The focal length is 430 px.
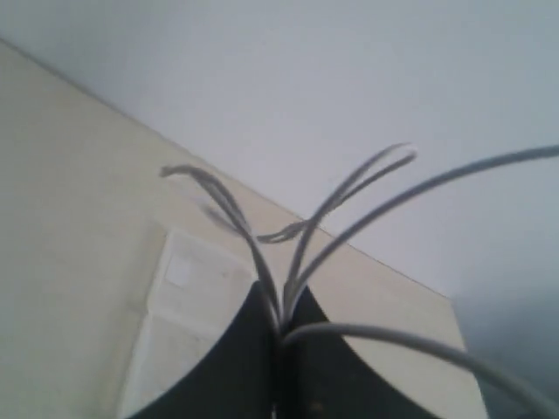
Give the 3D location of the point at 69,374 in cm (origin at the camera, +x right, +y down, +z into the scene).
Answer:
(-15.9, 13.8, 33.1)

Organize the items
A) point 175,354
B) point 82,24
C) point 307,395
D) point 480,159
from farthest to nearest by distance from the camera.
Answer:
point 480,159, point 82,24, point 175,354, point 307,395

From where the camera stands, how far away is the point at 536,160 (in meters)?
0.48

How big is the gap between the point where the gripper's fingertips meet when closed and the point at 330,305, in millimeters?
442

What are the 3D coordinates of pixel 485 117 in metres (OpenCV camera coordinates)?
(0.213, -0.078, 0.448)

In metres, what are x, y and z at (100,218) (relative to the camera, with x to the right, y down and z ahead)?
(-0.174, 0.025, 0.423)

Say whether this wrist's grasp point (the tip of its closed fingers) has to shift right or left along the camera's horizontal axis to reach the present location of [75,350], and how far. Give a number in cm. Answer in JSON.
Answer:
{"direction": "left", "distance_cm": 15.9}

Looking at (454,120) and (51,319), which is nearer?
(51,319)

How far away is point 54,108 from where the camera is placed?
463 mm

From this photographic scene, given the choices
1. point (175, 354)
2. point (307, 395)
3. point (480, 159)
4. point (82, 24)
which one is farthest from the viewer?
point (480, 159)

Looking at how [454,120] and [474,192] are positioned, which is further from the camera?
[474,192]

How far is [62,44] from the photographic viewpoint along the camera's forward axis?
45.1 centimetres

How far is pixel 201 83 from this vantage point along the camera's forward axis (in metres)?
0.46

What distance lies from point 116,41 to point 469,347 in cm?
77.2

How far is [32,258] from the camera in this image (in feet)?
1.20

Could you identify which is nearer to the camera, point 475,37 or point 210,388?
point 210,388

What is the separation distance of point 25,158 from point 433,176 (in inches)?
17.27

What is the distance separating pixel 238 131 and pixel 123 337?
0.25 metres

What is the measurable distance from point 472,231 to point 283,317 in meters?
0.55

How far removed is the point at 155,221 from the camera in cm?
45.9

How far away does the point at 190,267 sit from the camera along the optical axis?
1.481 feet

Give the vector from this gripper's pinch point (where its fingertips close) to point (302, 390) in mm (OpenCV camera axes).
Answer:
(4, -1, -51)

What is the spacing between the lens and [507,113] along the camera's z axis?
441mm

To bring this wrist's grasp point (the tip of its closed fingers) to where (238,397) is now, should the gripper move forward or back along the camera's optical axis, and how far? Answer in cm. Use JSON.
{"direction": "back", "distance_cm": 5.5}

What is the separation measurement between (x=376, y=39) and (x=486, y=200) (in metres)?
0.26

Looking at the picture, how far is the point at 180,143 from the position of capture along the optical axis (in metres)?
0.53

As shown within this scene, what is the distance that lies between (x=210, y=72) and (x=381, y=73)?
175 millimetres
